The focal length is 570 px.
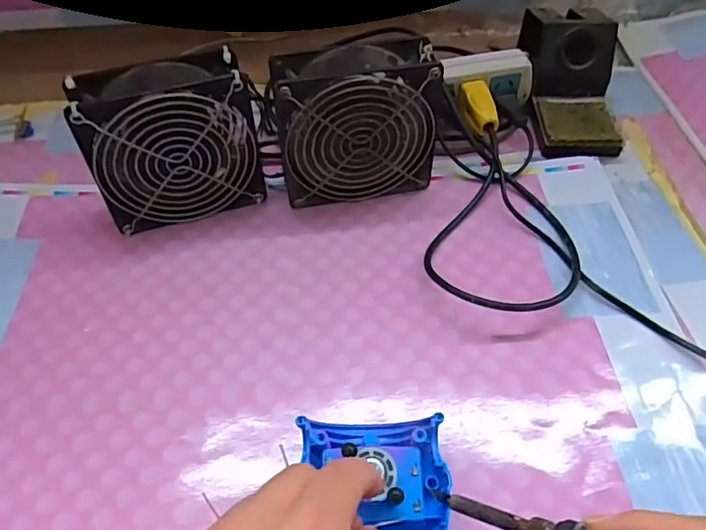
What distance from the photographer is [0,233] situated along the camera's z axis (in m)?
0.452

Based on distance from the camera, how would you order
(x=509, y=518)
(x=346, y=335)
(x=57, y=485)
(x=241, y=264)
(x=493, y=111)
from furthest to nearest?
(x=493, y=111), (x=241, y=264), (x=346, y=335), (x=57, y=485), (x=509, y=518)

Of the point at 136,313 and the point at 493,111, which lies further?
the point at 493,111

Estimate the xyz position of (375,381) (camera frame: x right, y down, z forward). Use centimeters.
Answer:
(1.5, 7.6, 37.1)

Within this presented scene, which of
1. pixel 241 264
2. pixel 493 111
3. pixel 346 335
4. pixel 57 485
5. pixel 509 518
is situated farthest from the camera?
pixel 493 111

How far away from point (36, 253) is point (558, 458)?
40.2 centimetres

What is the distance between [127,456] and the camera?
13.45 inches

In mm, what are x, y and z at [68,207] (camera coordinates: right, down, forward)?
(-237, -48, 475)

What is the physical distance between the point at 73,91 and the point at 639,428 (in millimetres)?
427

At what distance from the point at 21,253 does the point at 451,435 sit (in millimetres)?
349

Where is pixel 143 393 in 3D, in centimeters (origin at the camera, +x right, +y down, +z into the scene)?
(-13.5, 8.3, 37.0)

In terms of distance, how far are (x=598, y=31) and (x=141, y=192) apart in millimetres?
414

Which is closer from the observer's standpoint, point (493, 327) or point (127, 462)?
point (127, 462)

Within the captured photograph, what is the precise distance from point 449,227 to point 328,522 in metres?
0.297

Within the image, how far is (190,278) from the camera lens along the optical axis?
431mm

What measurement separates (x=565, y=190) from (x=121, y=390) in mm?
373

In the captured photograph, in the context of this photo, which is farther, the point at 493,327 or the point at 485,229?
the point at 485,229

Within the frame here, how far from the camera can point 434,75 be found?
1.313 ft

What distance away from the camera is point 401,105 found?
0.415 meters

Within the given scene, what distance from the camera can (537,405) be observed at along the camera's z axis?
0.360 m

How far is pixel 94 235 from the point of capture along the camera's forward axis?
1.495 feet

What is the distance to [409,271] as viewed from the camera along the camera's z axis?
42.6cm

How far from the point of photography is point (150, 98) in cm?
38.4
